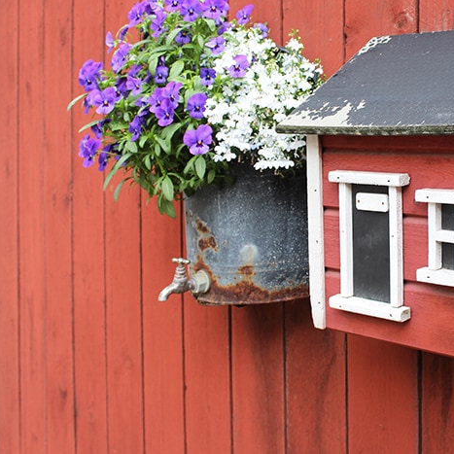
**What's the camera's distance to the plant in bucket at (208,137)?
a: 0.6 m b: 3.2 m c: 1.1 m d: 1.9 m**
d

**What's the camera's distance to the rusty metal bucket at (250,237)?
a: 1.1 m b: 2.0 m**
b

**What's the camera's distance to the spot at pixel (127,307)?
a: 2.6 m b: 1.4 m**
a

